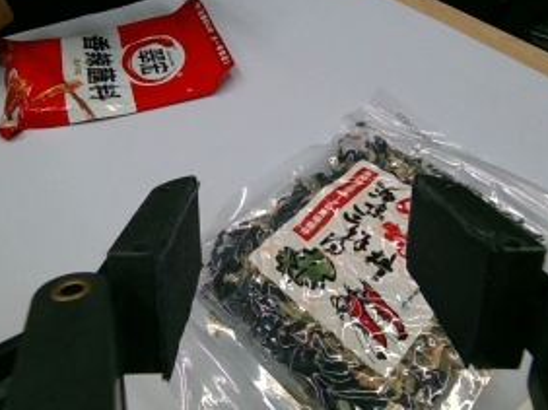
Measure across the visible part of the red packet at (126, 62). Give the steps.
Actual size: about 20.4 cm
Edge pixels: (7, 89), (221, 42)
Size in the image = sqrt((221 - 7)^2 + (89 - 42)^2) = 219 px
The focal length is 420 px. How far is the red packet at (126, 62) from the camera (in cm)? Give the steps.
Depth = focal length * actual size / size in the image = 420 * 20.4 / 219 = 39.1 cm
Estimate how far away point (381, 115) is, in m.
0.356
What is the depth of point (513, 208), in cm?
28.0
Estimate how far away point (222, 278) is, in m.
0.248
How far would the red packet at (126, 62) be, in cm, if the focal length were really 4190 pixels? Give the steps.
Depth = focal length * actual size / size in the image = 4190 * 20.4 / 219 = 390.3 cm
